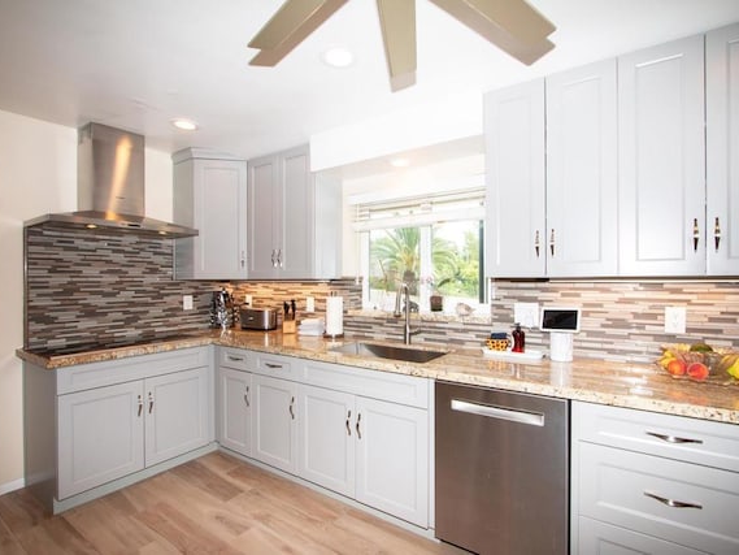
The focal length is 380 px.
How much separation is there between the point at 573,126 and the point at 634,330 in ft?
3.60

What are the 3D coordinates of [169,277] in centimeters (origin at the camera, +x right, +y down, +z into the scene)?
(-174, 0, 337)

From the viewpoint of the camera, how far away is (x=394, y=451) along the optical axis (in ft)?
6.66

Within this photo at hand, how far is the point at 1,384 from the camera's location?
98.2 inches

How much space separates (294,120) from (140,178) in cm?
134

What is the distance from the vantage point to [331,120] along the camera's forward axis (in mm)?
2519

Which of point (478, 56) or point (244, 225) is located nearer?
point (478, 56)

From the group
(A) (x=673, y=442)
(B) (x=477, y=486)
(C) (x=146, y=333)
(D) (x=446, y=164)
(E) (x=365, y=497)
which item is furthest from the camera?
(C) (x=146, y=333)

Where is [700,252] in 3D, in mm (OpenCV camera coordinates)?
(1393, -104, 1525)

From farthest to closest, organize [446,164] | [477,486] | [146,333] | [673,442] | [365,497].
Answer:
[146,333] → [446,164] → [365,497] → [477,486] → [673,442]

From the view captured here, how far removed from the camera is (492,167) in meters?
2.01

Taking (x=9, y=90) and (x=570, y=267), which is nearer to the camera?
(x=570, y=267)

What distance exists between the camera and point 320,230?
2.89 meters

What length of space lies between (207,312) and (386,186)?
2.10 m

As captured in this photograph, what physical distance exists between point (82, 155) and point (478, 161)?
2.75 metres

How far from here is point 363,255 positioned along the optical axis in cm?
318

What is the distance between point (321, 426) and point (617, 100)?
2.34 metres

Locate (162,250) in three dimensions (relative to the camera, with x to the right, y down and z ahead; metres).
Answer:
(-1.77, -0.24, 3.33)

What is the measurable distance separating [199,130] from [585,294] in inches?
109

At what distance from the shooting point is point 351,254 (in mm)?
3140

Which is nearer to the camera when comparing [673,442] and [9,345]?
[673,442]

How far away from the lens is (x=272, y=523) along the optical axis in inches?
83.8

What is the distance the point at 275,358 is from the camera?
2.56 metres
